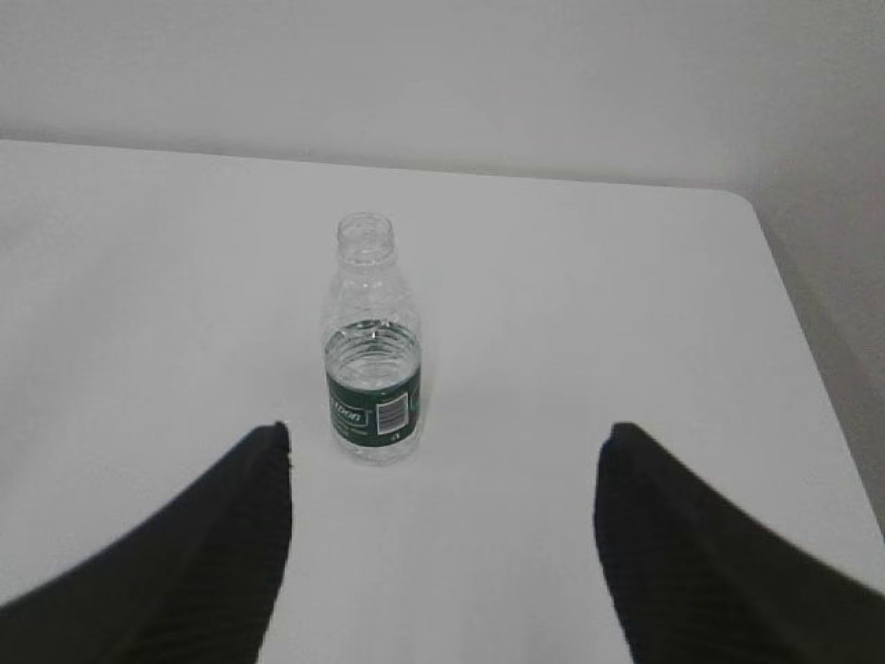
(1) Looking at the gripper, is the bottle at column 369, row 346 off to its left or its right?
Solution: Left
(2) Along the approach direction, how far is the bottle at column 369, row 346 past the fingertips? Report lengths in millimeters.
Solution: 239mm
